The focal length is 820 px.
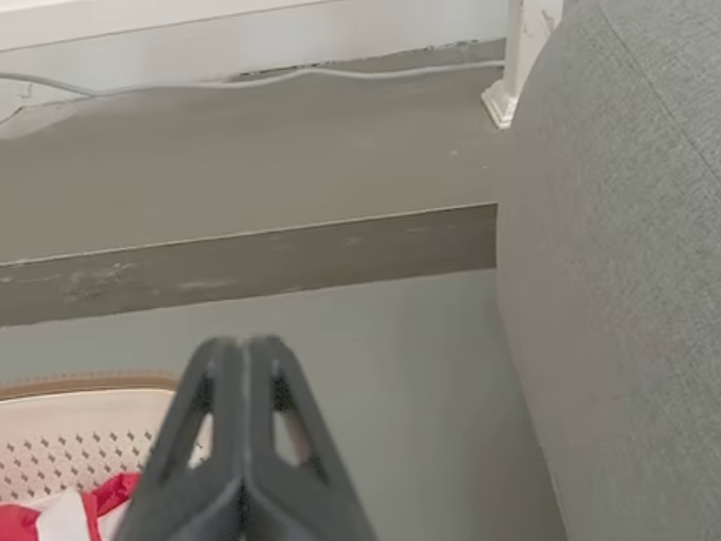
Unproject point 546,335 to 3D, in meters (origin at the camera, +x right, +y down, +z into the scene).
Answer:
(0.101, 0.036, 0.467)

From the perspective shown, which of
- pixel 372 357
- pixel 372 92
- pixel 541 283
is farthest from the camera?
pixel 372 92

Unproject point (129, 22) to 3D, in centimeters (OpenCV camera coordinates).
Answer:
(-20.9, -22.9, 72.8)

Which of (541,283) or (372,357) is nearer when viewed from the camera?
(541,283)

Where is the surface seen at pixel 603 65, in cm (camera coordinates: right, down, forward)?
(12.0, -10.2, 43.3)

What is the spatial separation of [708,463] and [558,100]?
0.741 feet

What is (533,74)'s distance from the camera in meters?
0.517

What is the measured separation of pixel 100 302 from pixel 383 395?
0.944ft

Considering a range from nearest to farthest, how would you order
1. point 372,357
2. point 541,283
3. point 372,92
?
point 541,283 → point 372,357 → point 372,92

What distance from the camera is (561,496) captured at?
0.459 meters

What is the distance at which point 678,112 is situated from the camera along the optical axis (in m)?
0.378

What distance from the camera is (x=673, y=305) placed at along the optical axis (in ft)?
1.091

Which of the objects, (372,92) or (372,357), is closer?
(372,357)

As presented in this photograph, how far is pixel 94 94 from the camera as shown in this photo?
3.273 ft

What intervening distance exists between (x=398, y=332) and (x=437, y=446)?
126mm

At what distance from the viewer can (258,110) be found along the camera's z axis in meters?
0.922

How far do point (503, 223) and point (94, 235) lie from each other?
39.0cm

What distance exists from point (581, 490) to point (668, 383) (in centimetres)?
11.1

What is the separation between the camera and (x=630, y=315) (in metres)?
0.355

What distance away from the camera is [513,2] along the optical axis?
31.70 inches

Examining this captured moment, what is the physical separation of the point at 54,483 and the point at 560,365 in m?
0.346

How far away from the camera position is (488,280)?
77.4cm
